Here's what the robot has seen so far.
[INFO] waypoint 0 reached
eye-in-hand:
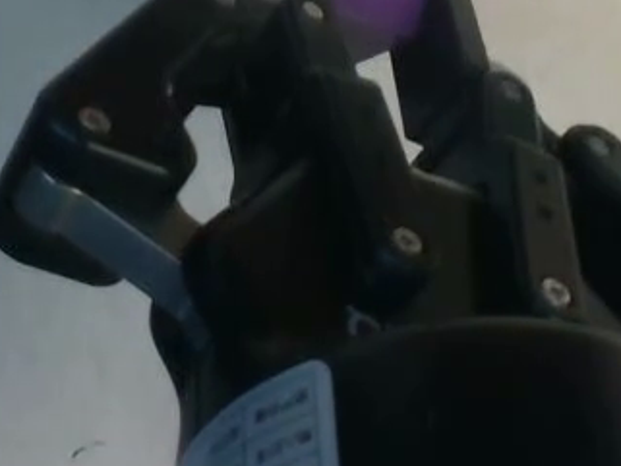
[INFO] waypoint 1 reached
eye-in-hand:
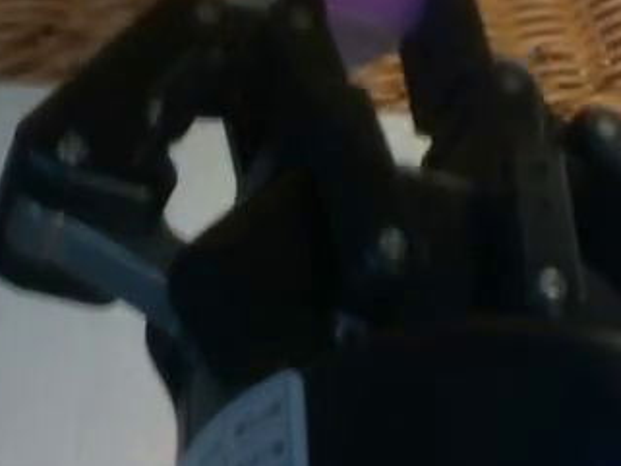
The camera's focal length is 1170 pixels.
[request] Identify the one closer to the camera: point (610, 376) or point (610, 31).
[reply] point (610, 376)
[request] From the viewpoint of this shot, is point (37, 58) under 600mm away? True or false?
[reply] true
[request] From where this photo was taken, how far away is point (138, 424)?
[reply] It's 447mm away.
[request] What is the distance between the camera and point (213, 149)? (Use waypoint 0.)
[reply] 395mm, roughly.
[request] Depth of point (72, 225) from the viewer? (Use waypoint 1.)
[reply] Point (72, 225) sits about 150mm away.
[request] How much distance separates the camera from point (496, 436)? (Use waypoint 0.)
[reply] I'd estimate 112mm.
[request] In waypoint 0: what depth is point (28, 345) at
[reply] Around 423mm.
